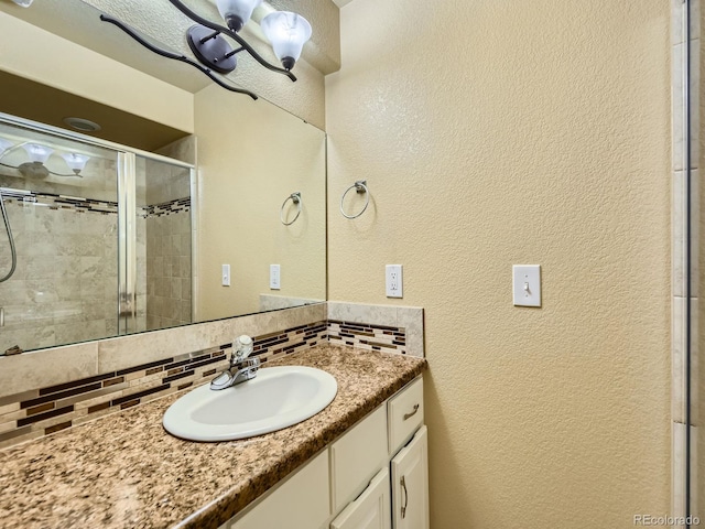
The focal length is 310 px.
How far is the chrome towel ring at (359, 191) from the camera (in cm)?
132.5
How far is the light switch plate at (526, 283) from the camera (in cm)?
98.9
